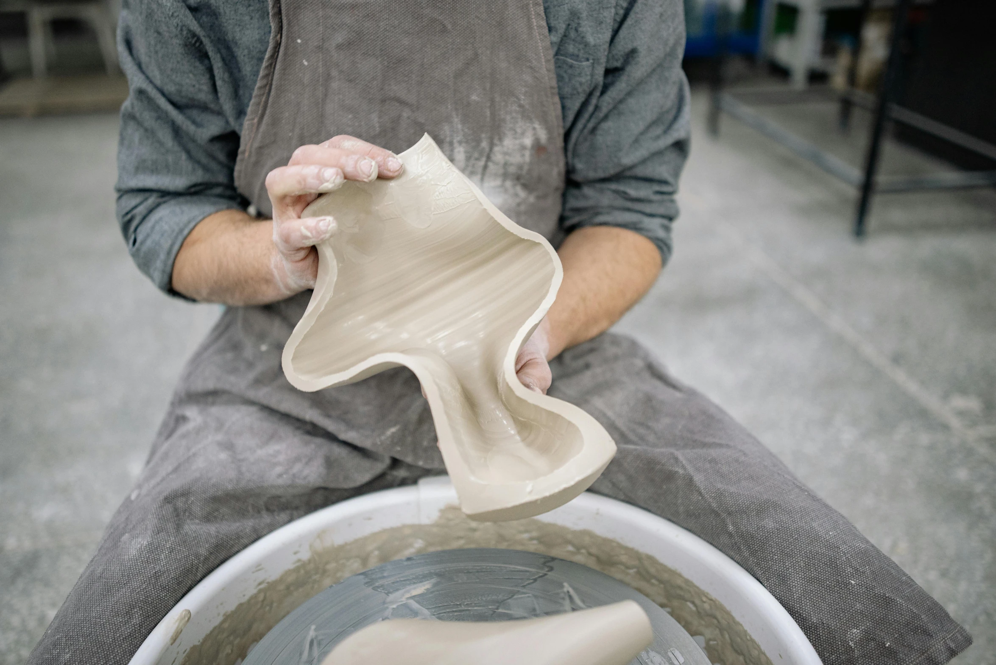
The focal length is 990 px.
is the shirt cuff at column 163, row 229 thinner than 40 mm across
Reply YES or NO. NO
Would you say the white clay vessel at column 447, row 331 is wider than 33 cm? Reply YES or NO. NO
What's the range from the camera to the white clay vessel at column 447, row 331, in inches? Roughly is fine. 28
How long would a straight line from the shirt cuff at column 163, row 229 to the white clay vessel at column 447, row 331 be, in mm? 274
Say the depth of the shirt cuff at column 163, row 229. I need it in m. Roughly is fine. 0.82
